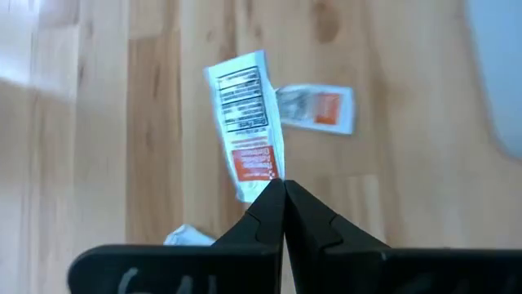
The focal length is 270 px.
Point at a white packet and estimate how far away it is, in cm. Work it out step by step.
Location: (241, 90)
Opposite edges: (220, 135), (279, 120)
Span in the image = sqrt((279 - 220)^2 + (135 - 120)^2) = 61 px
Physical span ≈ 2.6 cm
Distance = focal length * physical span / span in the image = 270 * 2.6 / 61 = 11.5 cm
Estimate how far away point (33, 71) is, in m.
0.22
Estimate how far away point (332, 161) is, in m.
0.17
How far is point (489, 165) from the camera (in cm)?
16.0
